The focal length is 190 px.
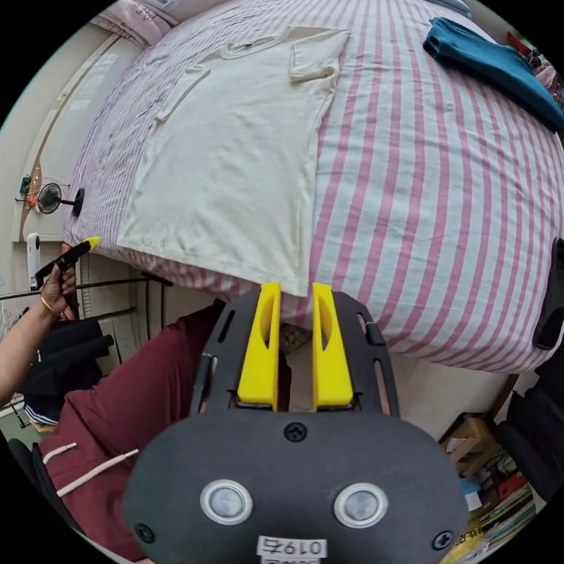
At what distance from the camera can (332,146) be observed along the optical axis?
20.7 centimetres

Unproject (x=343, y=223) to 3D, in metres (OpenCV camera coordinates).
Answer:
(0.071, -0.069, 0.206)

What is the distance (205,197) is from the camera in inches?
10.74

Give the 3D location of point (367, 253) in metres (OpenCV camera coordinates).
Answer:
(0.097, -0.033, 0.198)

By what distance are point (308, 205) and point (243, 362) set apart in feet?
0.642

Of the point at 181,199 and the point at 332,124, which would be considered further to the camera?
the point at 181,199

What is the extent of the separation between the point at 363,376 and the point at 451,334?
8.26 inches

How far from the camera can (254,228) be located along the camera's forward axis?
9.68 inches

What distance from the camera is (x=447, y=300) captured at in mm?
162

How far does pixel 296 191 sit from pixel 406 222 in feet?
0.454

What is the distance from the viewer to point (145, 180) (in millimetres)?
340

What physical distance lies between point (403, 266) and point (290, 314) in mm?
154

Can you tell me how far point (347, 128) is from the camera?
197 mm

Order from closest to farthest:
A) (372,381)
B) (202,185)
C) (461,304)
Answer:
1. (372,381)
2. (461,304)
3. (202,185)

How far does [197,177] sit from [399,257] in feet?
1.088

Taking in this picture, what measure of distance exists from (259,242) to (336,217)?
102mm

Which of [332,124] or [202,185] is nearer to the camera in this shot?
[332,124]

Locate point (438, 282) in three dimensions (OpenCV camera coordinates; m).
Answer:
(0.176, -0.001, 0.166)

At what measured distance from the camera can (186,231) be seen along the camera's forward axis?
29.1 cm

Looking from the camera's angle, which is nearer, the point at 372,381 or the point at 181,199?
the point at 372,381

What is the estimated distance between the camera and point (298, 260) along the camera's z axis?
8.91 inches

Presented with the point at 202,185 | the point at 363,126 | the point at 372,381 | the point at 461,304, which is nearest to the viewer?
the point at 372,381

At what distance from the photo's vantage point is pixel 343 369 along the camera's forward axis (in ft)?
0.214
